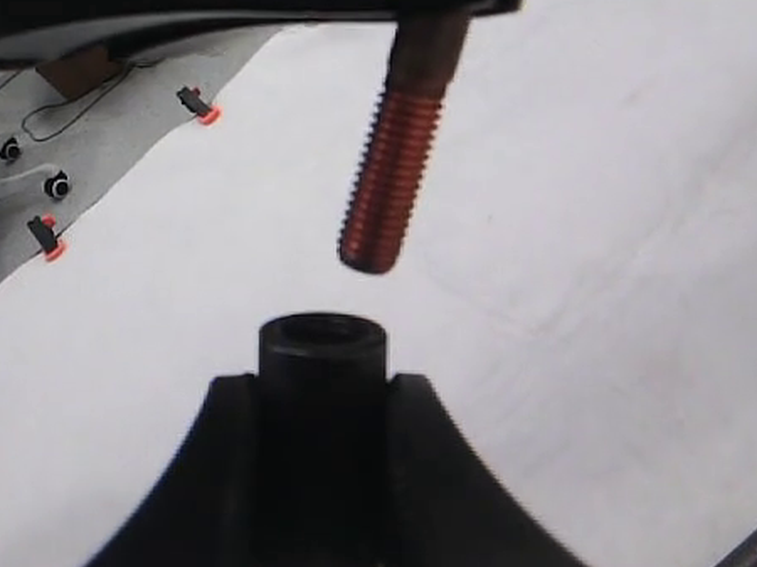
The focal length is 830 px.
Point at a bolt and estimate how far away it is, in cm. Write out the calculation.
Pixel: (429, 41)
Opposite edges: (361, 271), (436, 15)
Apparent span = sqrt((436 - 361)^2 + (271 - 15)^2) = 267 px
Actual span: about 3.6 cm
Depth = focal length * actual span / apparent span = 830 * 3.6 / 267 = 11.2 cm
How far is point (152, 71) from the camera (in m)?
2.283
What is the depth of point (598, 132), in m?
0.474
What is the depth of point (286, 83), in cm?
65.4
